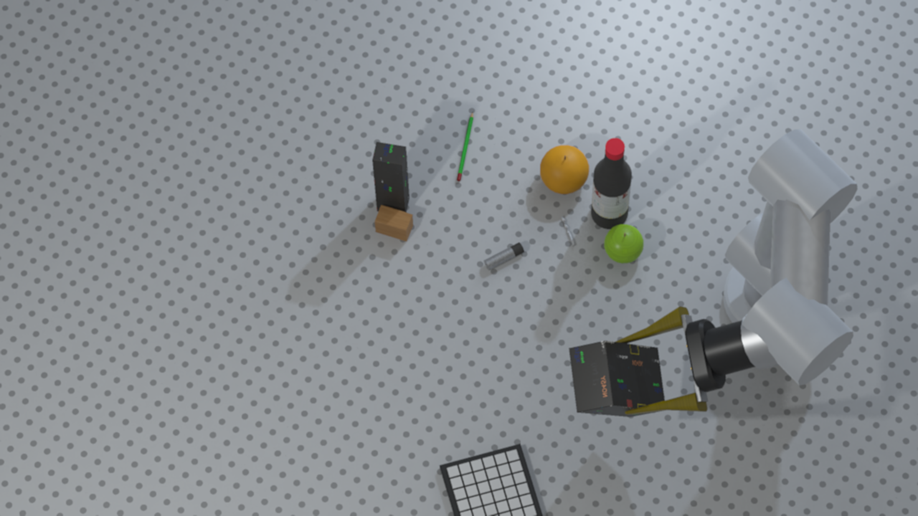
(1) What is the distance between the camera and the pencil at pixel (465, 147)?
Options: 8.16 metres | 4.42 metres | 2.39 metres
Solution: 4.42 metres
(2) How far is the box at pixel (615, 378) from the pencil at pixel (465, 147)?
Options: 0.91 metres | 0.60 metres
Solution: 0.60 metres
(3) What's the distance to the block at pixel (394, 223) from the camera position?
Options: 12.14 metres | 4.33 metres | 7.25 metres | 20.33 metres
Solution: 4.33 metres
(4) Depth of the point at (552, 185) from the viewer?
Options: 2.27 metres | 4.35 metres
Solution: 4.35 metres
